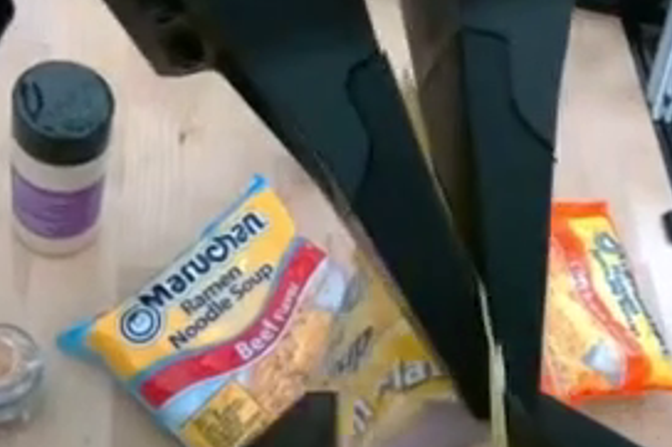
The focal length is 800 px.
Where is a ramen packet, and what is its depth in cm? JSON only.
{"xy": [211, 342], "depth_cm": 40.2}
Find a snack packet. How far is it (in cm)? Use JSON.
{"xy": [606, 351], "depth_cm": 48.4}
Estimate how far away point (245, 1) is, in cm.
9.7
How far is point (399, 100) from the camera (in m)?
0.104
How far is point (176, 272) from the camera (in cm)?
40.9
